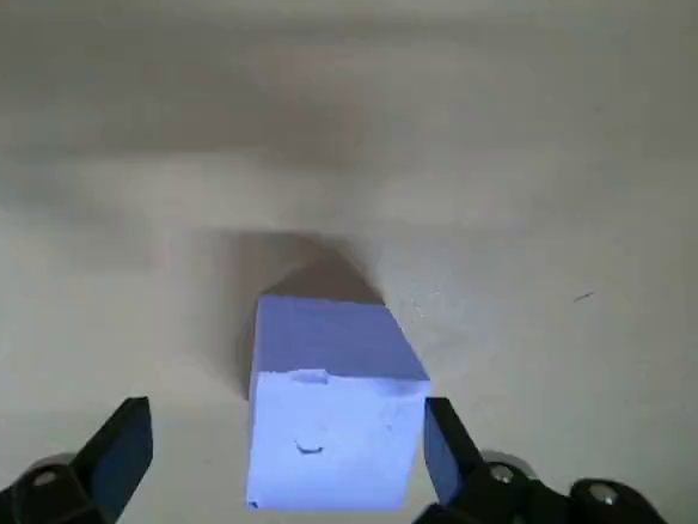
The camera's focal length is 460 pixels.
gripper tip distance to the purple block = 19 millimeters
